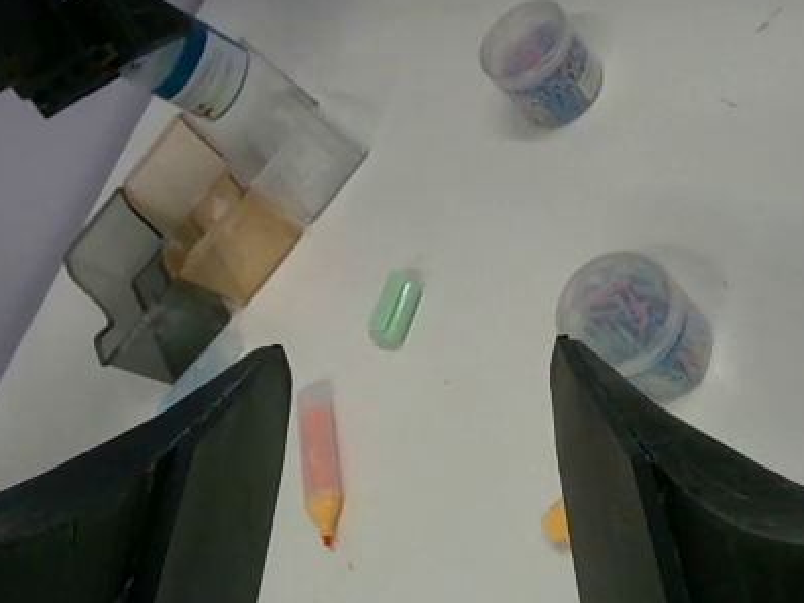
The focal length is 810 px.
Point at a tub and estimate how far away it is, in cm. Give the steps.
Location: (632, 316)
Endpoints: (574, 275), (708, 367)
Span in pixels = √((708 − 574)² + (367 − 275)²) = 163 px
Actual span ≈ 7.5 cm
Distance from the camera = focal length × actual span ÷ span in pixels = 810 × 7.5 ÷ 163 = 37.3 cm
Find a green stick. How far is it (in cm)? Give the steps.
Location: (397, 306)
Endpoints: (381, 349), (411, 266)
Span in pixels = √((411 − 381)² + (349 − 266)²) = 88 px
Actual span ≈ 5.4 cm
Distance from the camera = focal length × actual span ÷ span in pixels = 810 × 5.4 ÷ 88 = 49.7 cm
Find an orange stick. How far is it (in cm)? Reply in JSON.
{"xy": [318, 463], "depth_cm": 48.6}
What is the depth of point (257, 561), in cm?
12.1
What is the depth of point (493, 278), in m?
0.481
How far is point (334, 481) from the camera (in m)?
0.477
